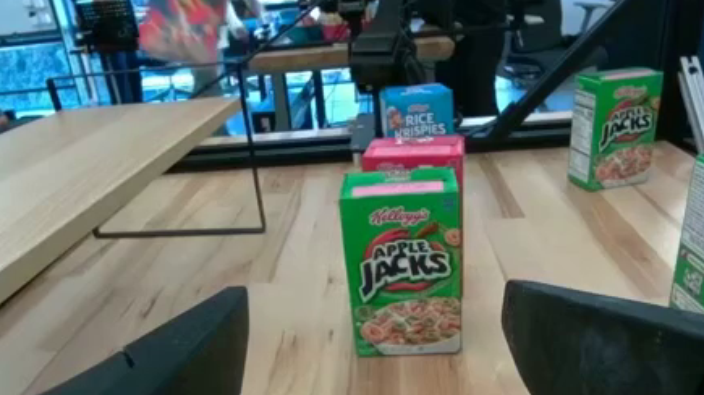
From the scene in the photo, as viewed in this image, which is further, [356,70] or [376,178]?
[356,70]

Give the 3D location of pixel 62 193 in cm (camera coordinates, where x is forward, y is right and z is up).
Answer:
(28.4, -16.2, 0.2)

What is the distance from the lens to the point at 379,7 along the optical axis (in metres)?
0.71

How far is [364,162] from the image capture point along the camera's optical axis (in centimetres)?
38.5

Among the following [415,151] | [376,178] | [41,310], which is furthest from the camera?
[41,310]

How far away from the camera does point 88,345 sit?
401 mm

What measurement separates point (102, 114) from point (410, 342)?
362mm

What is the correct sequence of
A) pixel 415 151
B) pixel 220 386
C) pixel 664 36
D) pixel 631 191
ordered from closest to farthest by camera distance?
1. pixel 220 386
2. pixel 415 151
3. pixel 631 191
4. pixel 664 36

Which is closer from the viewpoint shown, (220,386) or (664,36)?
(220,386)

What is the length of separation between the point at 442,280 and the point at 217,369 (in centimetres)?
26.4

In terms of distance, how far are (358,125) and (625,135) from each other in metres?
0.37

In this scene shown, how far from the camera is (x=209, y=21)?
54.5 centimetres

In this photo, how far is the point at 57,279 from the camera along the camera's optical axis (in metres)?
0.51

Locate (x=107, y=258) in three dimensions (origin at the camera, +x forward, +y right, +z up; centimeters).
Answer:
(54.6, -26.2, -6.5)

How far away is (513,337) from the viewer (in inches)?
4.00

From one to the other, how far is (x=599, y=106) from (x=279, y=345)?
0.41 m

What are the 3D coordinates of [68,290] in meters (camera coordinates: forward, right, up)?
(0.485, -0.273, -0.090)

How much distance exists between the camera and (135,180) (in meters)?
0.31

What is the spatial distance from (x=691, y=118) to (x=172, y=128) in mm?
628

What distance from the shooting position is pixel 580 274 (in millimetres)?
439

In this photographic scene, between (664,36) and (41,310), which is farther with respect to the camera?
(664,36)

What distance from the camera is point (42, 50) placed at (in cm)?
331.0

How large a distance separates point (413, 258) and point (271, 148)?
0.52 meters
